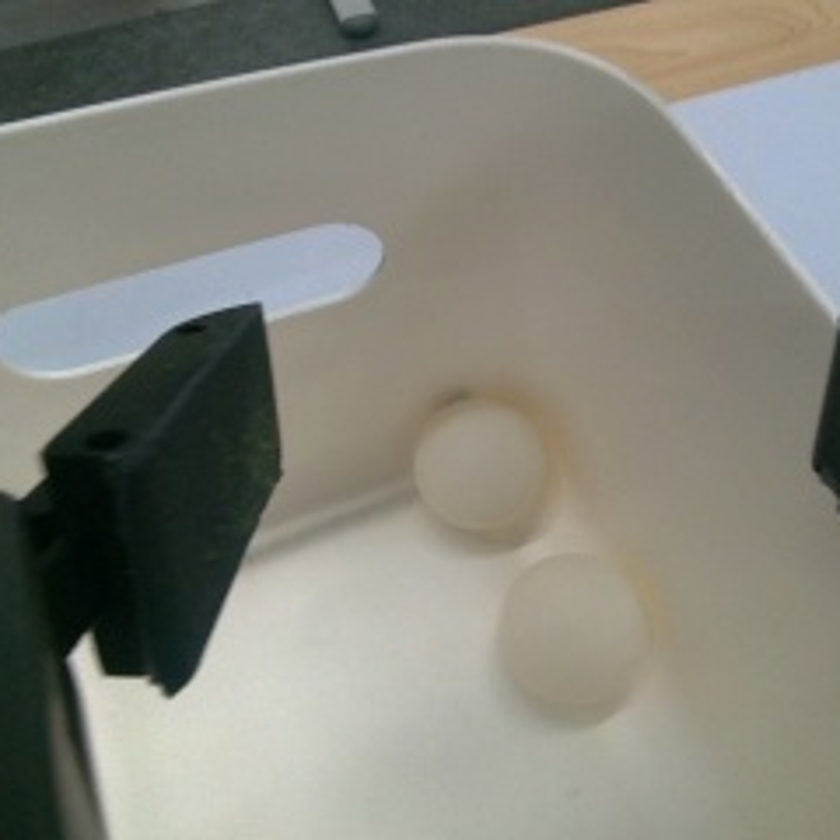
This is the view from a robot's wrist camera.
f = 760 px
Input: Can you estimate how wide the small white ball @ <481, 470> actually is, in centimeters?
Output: The true width of the small white ball @ <481, 470> is 4.2 cm.
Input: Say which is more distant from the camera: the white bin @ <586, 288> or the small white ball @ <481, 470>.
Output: Of the white bin @ <586, 288> and the small white ball @ <481, 470>, the camera is farther from the small white ball.
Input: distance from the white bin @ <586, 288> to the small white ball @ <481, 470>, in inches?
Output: The Euclidean distance from the white bin @ <586, 288> to the small white ball @ <481, 470> measures 3.2 in.
